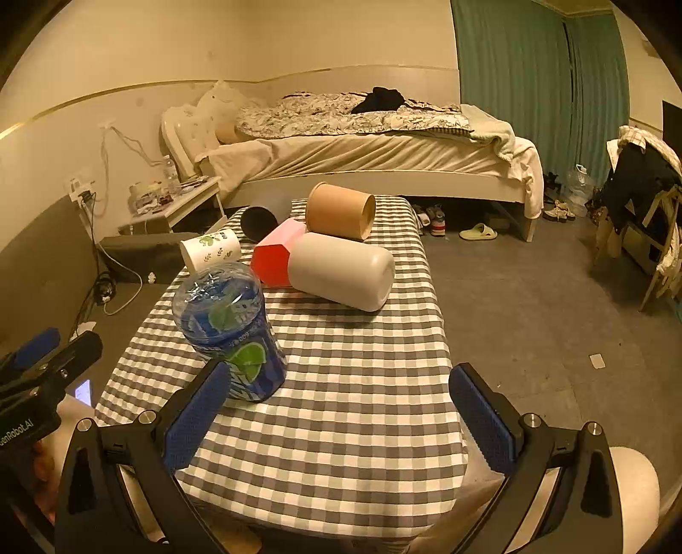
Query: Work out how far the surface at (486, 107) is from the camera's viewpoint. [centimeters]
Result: 197.4
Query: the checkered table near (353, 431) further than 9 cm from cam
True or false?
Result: True.
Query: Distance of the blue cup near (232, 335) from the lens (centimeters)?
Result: 16.2
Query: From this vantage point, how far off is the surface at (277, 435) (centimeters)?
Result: 18.3
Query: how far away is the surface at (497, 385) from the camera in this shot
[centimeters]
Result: 67.7
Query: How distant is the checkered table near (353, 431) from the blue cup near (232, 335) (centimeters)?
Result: 11.7
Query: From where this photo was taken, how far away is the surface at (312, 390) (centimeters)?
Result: 21.6
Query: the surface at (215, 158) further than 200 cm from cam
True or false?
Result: False.
